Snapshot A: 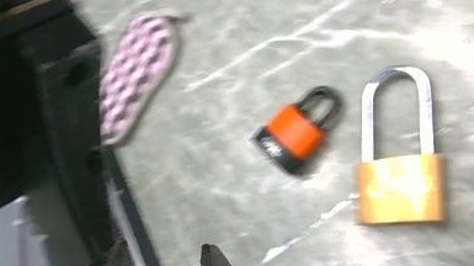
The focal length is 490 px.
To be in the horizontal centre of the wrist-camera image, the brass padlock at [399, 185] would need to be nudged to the left.
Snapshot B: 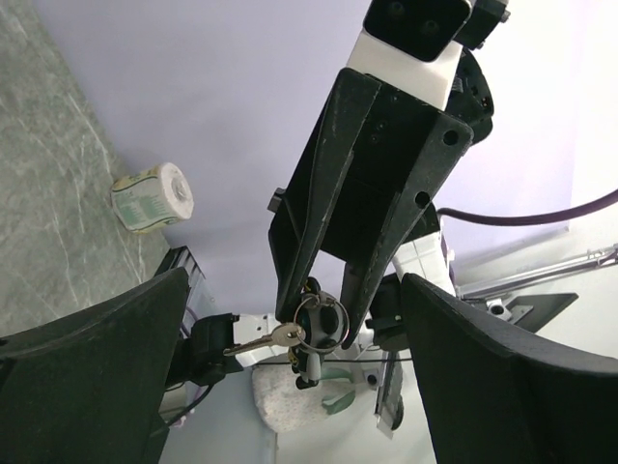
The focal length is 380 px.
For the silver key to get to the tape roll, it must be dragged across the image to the left.
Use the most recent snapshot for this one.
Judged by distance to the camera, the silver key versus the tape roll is closer.
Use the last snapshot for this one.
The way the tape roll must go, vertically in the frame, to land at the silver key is down.
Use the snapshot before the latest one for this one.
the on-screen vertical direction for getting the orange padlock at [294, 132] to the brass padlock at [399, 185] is down
